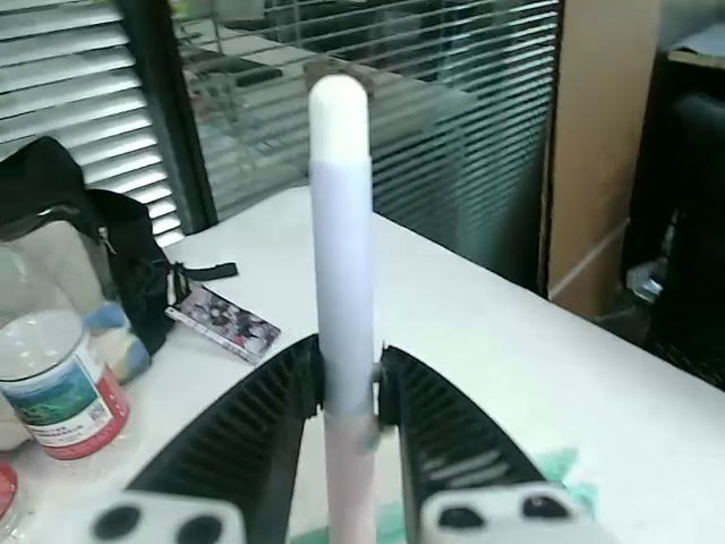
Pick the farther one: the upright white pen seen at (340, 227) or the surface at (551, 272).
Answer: The surface at (551, 272)
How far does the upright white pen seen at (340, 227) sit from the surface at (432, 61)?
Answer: 80.8 cm
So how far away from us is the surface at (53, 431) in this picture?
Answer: 33.9 cm
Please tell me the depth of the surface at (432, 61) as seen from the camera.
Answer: 84.9 cm
